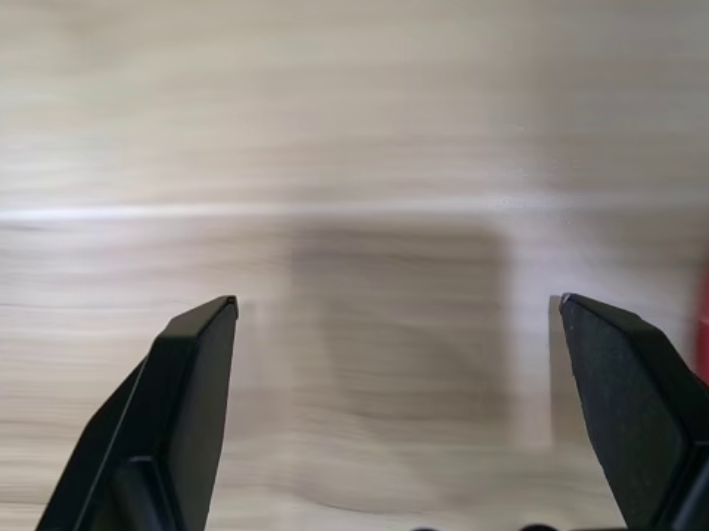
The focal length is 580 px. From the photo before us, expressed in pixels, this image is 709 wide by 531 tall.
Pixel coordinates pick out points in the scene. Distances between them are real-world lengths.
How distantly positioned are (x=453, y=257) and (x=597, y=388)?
4.9 centimetres

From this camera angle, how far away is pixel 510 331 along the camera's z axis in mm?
137

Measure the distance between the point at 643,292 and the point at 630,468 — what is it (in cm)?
5.3

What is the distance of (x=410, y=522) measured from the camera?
0.454ft

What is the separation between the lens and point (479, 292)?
0.458 feet

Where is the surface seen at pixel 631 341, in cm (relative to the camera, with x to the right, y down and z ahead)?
(4.7, 1.3, 9.6)

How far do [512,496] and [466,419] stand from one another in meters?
0.021

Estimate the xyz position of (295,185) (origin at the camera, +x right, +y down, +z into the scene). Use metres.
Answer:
(-0.015, -0.020, 0.151)

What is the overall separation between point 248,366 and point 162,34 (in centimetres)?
9.2

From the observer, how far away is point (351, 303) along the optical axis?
0.146 metres

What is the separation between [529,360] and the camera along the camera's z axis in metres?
0.136

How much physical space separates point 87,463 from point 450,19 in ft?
0.421

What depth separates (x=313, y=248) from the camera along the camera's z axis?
5.84 inches

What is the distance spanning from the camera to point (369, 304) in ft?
0.475

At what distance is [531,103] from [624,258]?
4.4 centimetres

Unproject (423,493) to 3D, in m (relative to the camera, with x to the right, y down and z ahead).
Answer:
(0.017, 0.056, 0.138)

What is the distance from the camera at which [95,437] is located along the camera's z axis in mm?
81

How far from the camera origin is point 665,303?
0.430 ft
